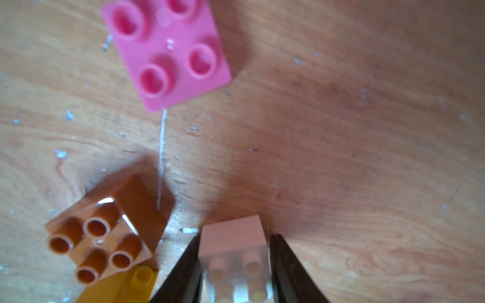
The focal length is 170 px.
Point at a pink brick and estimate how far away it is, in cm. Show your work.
Position in the image: (165, 36)
Edge pixels: (123, 61), (215, 26)
Size in the image = √((215 − 123)² + (61 − 26)²) = 98 px
Actual size ≈ 3.2 cm
Distance = focal length × actual size ÷ size in the image = 170 × 3.2 ÷ 98 = 5.6 cm
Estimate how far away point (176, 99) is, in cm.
6.0
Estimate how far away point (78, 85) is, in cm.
7.5
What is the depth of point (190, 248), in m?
0.081
